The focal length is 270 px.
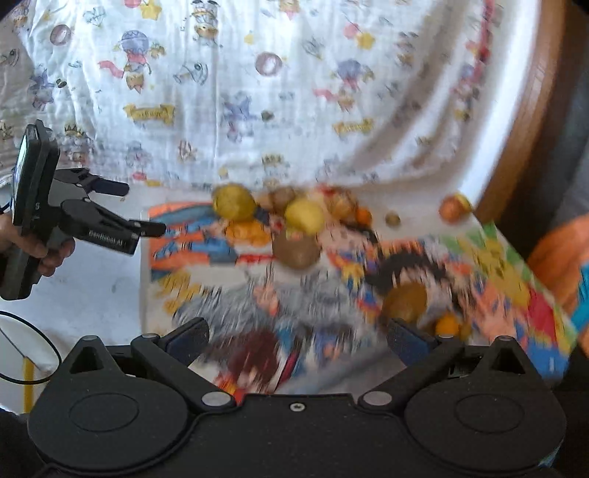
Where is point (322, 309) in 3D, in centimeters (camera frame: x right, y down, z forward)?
(2.8, 6.6, 31.7)

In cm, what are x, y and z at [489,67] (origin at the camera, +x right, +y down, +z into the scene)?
(44.5, -43.5, 41.0)

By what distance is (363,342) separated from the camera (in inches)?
11.36

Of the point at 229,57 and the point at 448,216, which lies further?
the point at 448,216

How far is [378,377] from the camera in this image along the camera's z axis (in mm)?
260

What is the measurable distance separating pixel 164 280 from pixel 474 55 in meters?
0.66

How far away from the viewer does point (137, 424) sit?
0.135ft

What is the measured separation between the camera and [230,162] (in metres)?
0.37

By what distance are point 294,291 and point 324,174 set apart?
8.66 inches

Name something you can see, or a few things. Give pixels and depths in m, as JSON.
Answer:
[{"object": "kiwi", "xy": [404, 302], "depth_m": 0.301}]

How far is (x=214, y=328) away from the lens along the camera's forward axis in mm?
260

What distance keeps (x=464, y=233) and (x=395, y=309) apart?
38.2cm

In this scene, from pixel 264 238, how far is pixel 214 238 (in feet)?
0.24

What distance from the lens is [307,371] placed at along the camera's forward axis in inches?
9.66

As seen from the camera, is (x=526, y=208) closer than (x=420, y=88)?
No

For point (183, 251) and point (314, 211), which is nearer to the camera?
point (183, 251)

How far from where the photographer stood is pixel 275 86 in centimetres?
31.6

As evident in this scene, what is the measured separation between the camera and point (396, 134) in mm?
450
